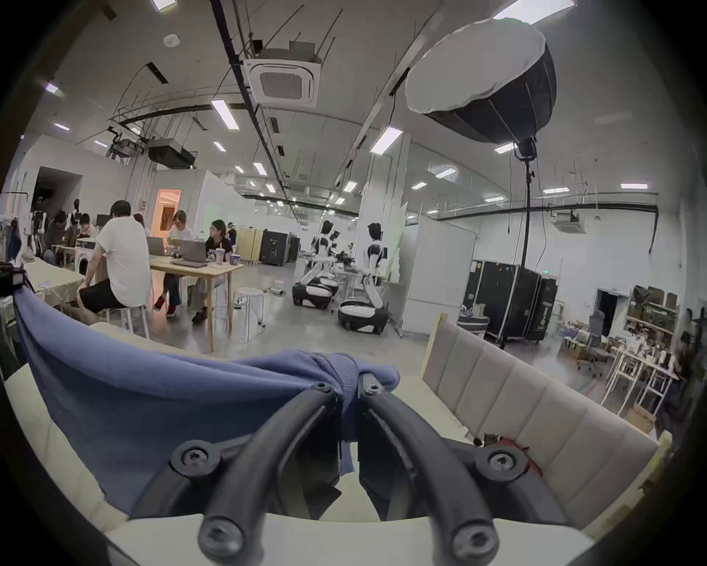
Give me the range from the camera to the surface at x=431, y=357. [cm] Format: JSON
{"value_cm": 101}
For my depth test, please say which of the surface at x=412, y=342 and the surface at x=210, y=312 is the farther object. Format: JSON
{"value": "surface at x=412, y=342"}
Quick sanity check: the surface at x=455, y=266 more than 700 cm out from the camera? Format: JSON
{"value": false}
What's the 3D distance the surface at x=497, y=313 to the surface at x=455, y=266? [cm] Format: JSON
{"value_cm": 144}
